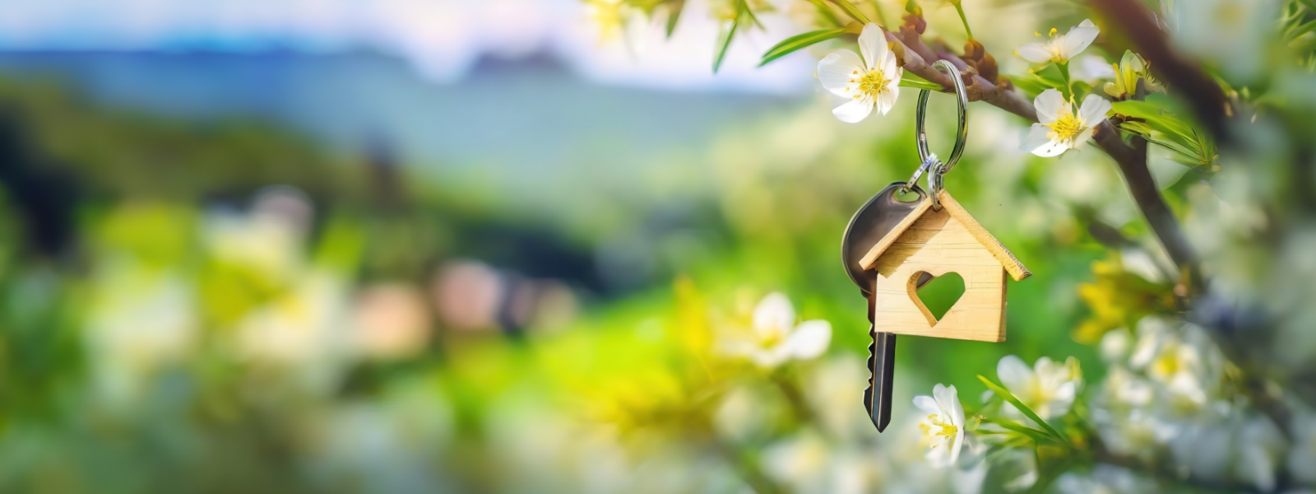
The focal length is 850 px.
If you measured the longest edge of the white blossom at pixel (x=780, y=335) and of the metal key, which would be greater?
When sizing up the white blossom at pixel (x=780, y=335) and the metal key, the larger one is the metal key.
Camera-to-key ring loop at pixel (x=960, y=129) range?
The range from the camera to the key ring loop at pixel (x=960, y=129) is 0.180m.
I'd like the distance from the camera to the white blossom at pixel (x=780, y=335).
From the look of it, the white blossom at pixel (x=780, y=335) is 0.269m from the camera.
